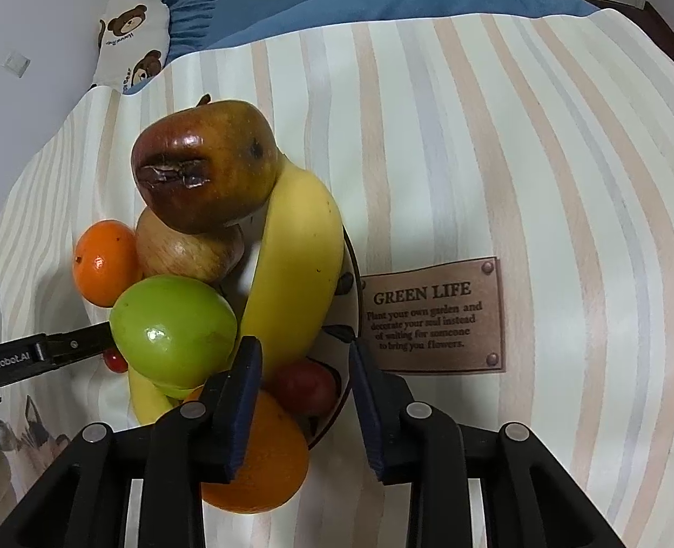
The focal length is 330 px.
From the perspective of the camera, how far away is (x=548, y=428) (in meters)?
0.11

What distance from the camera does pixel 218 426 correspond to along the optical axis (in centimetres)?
7.3

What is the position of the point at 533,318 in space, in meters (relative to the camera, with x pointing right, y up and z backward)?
(0.082, -0.019, -0.120)

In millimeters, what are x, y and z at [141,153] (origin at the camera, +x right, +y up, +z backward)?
(-77, 48, -110)

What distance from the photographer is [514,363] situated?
0.394ft

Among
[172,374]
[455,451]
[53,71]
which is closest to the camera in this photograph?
[455,451]

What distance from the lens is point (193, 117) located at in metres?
0.11

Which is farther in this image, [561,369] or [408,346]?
[408,346]

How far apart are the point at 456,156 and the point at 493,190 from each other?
28 mm

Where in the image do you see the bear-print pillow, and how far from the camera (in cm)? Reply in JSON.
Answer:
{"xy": [132, 38], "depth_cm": 75.0}

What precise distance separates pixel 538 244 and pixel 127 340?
0.616ft

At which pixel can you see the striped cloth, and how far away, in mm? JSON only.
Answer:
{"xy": [550, 165], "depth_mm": 133}

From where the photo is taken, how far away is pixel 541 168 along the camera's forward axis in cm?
13.4

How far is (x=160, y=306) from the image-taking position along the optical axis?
126 millimetres

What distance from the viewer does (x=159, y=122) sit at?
0.11 m

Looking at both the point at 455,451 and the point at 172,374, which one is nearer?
the point at 455,451

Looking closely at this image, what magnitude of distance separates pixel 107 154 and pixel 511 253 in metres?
0.30

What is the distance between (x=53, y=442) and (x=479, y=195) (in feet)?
1.32

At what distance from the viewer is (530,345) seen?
11.8 cm
